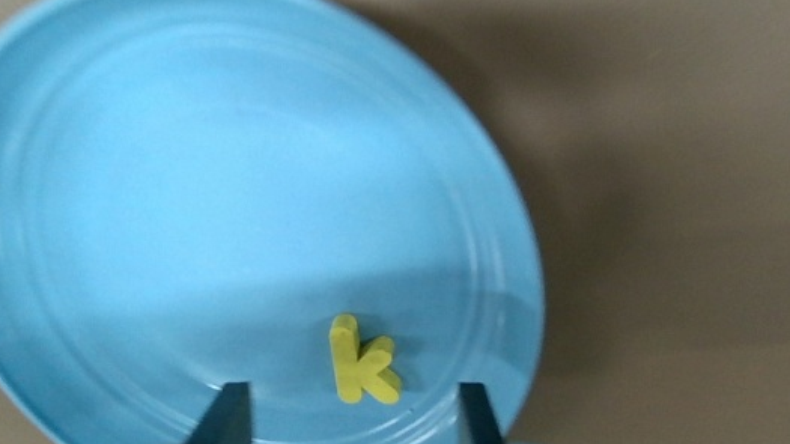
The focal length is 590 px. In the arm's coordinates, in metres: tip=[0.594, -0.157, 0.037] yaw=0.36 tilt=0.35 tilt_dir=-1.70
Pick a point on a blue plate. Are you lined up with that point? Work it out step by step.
Blue plate: pixel (130, 200)
Spot straight below the gripper: (376, 337)
Error right in the picture ≈ -0.082 m
Error up in the picture ≈ 0.045 m
Picture right, in the arm's axes = (cos(yaw), sin(yaw)) = (cos(0.36), sin(0.36)) = (0.936, 0.352)
Picture up, in the arm's axes = (-sin(yaw), cos(yaw)) = (-0.352, 0.936)
Move = error right × picture right + error up × picture up = -0.082 × (0.936, 0.352) + 0.045 × (-0.352, 0.936) = (-0.093, 0.013) m
New position = tip + move = (0.594, -0.157) + (-0.093, 0.013) = (0.501, -0.144) m
Distance to move = √((-0.093)² + 0.013²) = 0.094 m
Lined up (within 0.02 m)? 0.094 ≥ 0.02, so no
